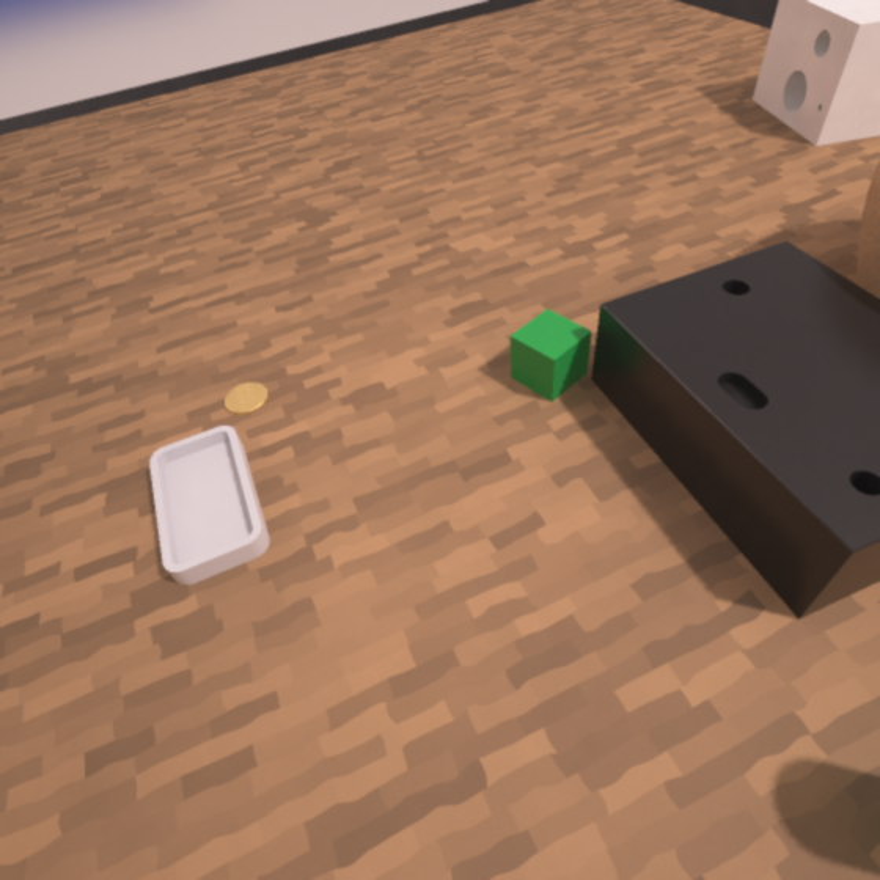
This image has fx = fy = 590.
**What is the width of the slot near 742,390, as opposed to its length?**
1.3 centimetres

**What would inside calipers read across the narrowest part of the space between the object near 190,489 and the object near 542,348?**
15.0 centimetres

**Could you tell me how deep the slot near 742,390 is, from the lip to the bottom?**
0.6 centimetres

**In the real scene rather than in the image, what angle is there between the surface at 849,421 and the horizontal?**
0°

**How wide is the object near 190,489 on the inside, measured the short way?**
3.7 centimetres

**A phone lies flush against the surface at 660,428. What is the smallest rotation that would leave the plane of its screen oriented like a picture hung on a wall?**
0°

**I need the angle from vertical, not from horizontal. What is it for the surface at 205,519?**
90°

